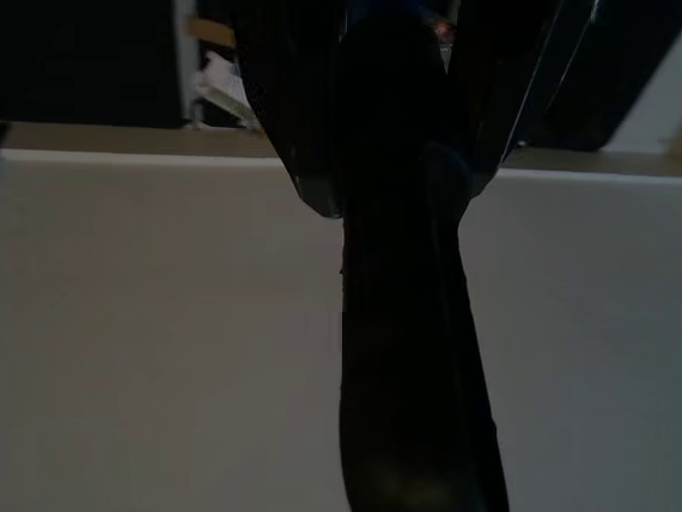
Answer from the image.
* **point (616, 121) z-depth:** 106.5 cm
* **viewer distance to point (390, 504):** 5.8 cm
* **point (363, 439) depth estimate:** 6.2 cm
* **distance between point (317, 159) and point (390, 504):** 5.0 cm
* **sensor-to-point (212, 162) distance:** 91.5 cm
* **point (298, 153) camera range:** 7.4 cm
